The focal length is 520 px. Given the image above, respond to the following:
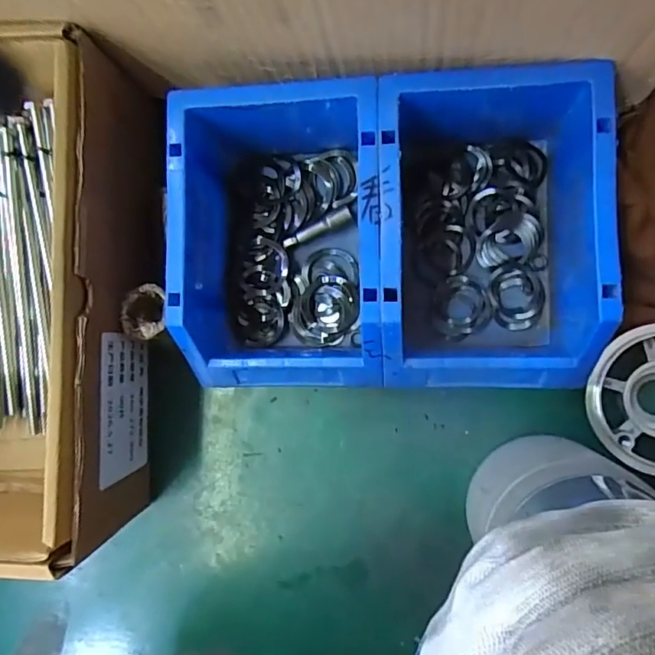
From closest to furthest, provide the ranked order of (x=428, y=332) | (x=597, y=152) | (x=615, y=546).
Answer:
(x=615, y=546) → (x=597, y=152) → (x=428, y=332)

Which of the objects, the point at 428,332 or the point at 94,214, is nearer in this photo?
the point at 94,214

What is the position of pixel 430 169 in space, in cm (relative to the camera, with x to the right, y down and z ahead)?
(6.2, -9.4, 31.3)

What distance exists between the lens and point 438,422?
0.316 metres

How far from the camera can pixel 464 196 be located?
0.308 meters

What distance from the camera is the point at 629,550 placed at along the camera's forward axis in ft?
0.373

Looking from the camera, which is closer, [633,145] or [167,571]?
[633,145]

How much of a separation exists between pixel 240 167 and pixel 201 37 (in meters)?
0.083

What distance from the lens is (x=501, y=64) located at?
0.836 ft

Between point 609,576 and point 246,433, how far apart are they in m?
0.247

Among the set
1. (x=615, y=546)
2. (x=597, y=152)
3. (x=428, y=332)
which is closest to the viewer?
(x=615, y=546)

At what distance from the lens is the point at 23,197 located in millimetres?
312

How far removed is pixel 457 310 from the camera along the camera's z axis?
31.2 cm

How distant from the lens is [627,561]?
0.112 m

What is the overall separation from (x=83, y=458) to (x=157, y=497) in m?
0.098

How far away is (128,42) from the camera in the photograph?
267 millimetres

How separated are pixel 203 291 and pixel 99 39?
0.444 feet

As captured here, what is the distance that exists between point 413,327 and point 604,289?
0.356 feet

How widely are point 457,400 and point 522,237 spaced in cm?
10.3

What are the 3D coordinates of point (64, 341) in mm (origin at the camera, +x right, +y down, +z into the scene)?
(-124, 7, 247)

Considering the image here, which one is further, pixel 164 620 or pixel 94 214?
pixel 164 620

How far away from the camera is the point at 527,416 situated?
307 millimetres

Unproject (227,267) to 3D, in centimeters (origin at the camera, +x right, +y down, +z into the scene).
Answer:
(-6.2, -3.7, 32.4)
